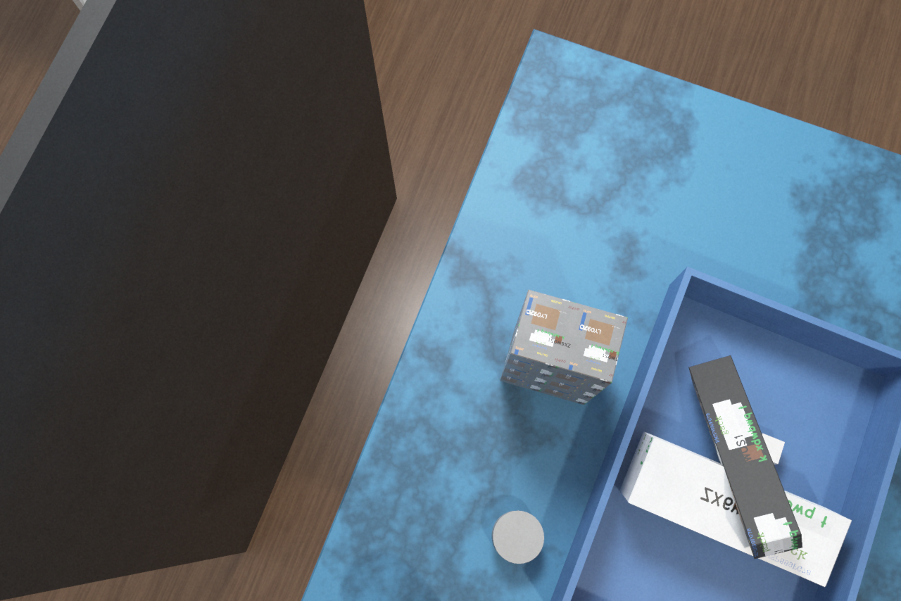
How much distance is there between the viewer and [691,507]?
2.756 ft

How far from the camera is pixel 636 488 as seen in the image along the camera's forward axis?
33.27 inches

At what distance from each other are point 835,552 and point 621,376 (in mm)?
273

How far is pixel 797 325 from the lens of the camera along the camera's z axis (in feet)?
2.98

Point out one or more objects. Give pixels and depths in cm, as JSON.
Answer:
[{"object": "box", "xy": [563, 348], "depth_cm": 78.4}]

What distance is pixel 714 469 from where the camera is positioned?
2.758ft

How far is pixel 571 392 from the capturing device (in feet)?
2.90

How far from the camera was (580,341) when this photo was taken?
0.79 metres

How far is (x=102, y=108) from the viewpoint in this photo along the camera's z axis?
64.7 centimetres

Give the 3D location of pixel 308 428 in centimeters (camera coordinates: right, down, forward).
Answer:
(-29.5, 26.6, 177.1)

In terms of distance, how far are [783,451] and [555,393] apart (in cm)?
25.6

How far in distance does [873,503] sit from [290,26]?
79.1 cm

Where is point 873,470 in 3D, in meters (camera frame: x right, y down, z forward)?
(0.435, 0.175, 0.874)

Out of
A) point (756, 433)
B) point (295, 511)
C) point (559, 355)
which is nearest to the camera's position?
point (559, 355)

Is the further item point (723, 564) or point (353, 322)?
point (353, 322)

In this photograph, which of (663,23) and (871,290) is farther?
(663,23)

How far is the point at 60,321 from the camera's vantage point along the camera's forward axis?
0.70 metres

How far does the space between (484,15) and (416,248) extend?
595mm
